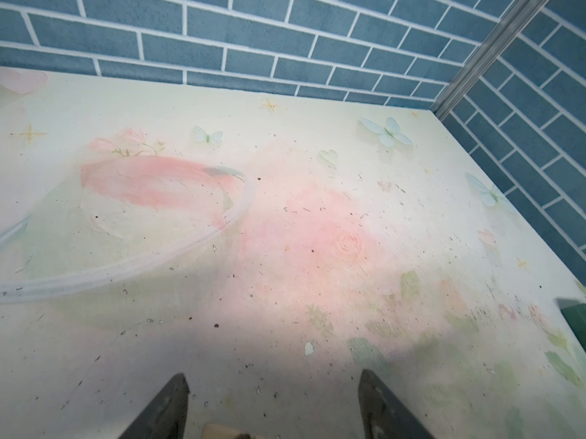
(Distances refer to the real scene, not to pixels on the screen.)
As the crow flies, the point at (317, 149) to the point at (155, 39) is 0.29 meters.
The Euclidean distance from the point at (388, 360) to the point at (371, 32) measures 0.52 meters.
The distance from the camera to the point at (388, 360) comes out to 0.26 meters.
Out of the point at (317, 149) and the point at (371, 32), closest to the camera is the point at (317, 149).
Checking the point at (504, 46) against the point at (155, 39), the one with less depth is the point at (155, 39).
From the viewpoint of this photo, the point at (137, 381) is 0.18 meters away.
